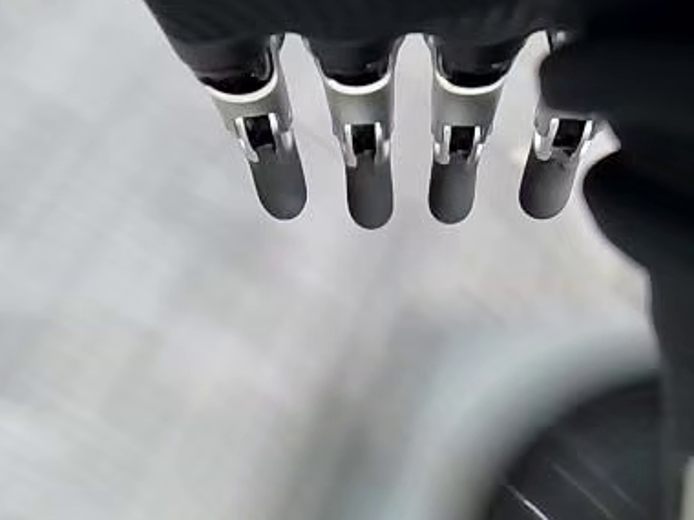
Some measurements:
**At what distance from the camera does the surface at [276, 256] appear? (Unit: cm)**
77.2

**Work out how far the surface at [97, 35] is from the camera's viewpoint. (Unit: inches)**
25.2

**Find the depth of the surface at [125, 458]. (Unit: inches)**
26.7

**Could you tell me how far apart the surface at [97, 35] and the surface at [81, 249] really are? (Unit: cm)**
22.7

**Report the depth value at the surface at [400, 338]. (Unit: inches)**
33.1

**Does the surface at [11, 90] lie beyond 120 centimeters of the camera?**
No.

